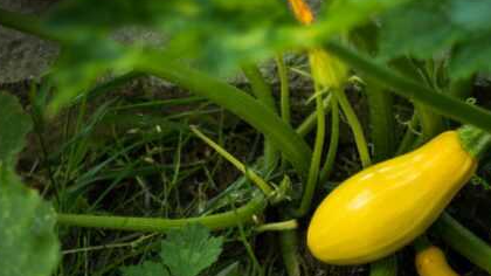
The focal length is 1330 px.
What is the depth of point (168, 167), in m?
1.418
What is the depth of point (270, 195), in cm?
130.3
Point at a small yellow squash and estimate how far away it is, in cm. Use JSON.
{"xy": [392, 200], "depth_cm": 121.9}
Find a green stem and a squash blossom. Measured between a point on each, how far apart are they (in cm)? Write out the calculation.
Green stem: pixel (168, 223), depth ≈ 124.2 cm
Squash blossom: pixel (316, 56), depth ≈ 105.3 cm
Difference in the image plane ≈ 19.8 cm
Depth difference = 124.2 - 105.3 = 18.9 cm
Distance = sqrt(difference in the image plane^2 + depth difference^2) = sqrt(19.8^2 + 18.9^2) = 27.4 cm
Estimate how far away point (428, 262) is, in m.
1.278
